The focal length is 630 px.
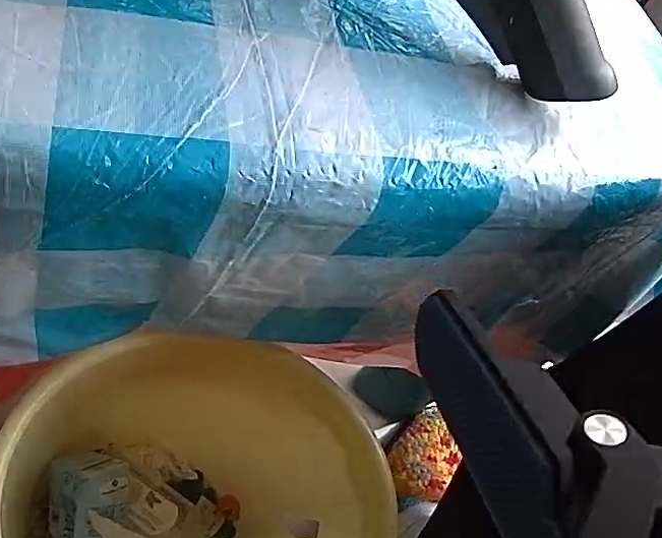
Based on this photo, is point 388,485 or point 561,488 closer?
point 561,488

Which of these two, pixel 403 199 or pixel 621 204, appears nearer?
pixel 403 199

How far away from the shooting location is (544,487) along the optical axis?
8.1cm

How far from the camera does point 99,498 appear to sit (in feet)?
1.33

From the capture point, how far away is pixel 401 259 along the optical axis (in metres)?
0.26

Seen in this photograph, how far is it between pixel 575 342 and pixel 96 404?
1.041 feet

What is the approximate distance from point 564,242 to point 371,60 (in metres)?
0.13

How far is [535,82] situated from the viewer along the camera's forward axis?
0.25 meters

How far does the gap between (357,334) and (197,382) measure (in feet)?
0.40

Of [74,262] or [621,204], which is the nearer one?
[74,262]

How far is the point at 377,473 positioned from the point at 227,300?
148 mm

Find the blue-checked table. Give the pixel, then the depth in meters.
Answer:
[81, 37], 0.183 meters

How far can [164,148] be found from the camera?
0.18 meters

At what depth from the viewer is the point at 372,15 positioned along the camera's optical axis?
9.92 inches

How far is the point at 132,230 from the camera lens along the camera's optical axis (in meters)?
0.19

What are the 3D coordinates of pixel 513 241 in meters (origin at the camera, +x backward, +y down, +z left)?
(-0.266, -0.009, -0.080)

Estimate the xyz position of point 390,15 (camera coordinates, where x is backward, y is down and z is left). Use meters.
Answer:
(-0.258, -0.108, -0.029)

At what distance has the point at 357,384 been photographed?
65.2 cm
